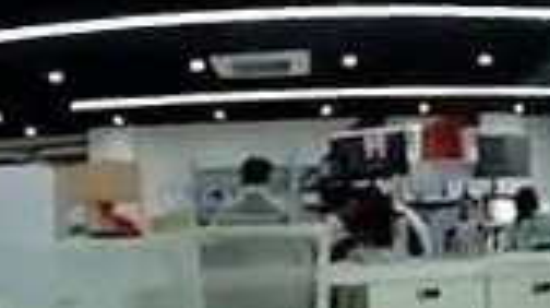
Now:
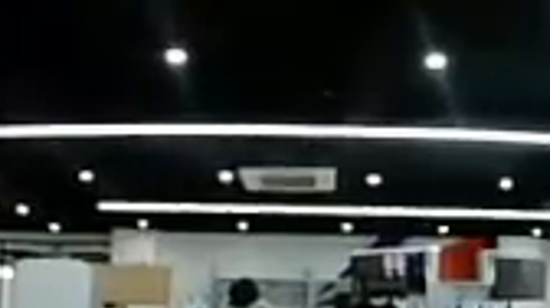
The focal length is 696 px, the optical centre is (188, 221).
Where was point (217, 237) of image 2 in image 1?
[194, 128]
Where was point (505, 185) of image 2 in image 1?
[485, 61]
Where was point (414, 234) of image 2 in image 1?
[394, 113]
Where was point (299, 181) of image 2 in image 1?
[273, 66]
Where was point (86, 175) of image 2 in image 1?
[55, 76]
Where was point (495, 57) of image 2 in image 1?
out of view
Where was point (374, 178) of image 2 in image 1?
[350, 59]
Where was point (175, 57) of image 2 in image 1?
out of view
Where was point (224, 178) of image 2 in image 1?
[196, 67]
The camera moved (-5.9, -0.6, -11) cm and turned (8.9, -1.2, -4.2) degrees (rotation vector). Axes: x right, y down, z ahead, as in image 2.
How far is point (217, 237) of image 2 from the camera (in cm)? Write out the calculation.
In image 1: (194, 128)
Lens distortion: small
Without the rotation = (194, 128) rotated by (-8.9, 1.2, 4.2) degrees = (211, 238)
Parallax in x = 211 − 217 = -6 px, too small to triangulate
Depth ≈ 550.7 cm
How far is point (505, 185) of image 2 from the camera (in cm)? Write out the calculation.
In image 1: (485, 61)
Lens distortion: too large to triangulate
Depth ≈ 531.6 cm
